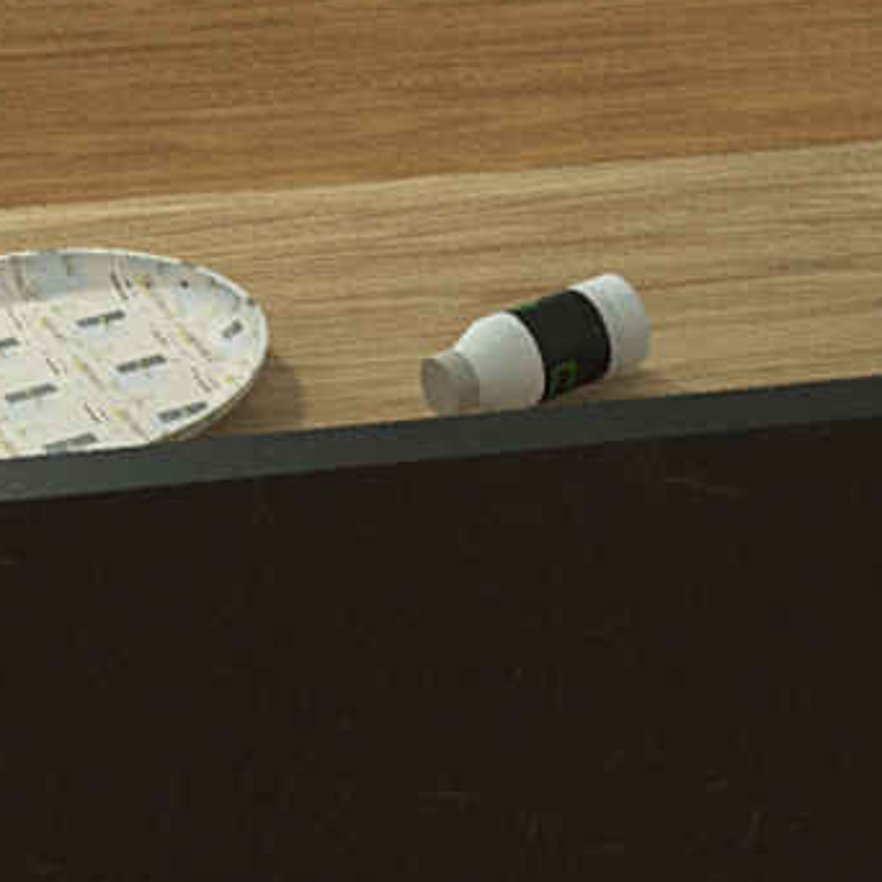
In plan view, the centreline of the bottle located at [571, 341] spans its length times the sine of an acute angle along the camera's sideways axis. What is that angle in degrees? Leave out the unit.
57
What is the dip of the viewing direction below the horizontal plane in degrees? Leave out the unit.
30
